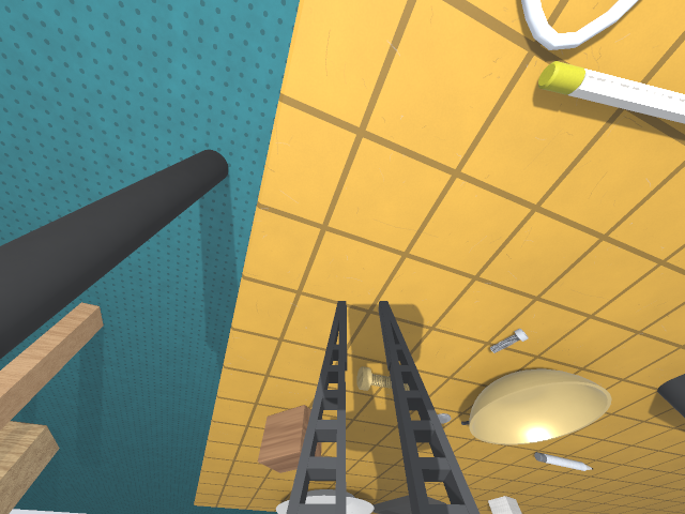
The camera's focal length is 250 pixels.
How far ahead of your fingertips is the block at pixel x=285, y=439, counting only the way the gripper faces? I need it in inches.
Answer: 0.5 inches.
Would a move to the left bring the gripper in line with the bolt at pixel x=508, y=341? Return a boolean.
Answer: False
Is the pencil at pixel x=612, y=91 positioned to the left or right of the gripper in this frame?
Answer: Right.
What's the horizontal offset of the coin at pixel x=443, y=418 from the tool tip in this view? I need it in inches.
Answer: Right: 4.1 inches.
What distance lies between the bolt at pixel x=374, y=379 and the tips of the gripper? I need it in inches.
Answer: 4.9 inches.
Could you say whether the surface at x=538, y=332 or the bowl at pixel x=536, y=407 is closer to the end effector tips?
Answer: The surface at x=538, y=332.
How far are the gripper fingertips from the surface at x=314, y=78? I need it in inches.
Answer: 4.3 inches.
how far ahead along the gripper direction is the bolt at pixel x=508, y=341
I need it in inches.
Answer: 1.5 inches.
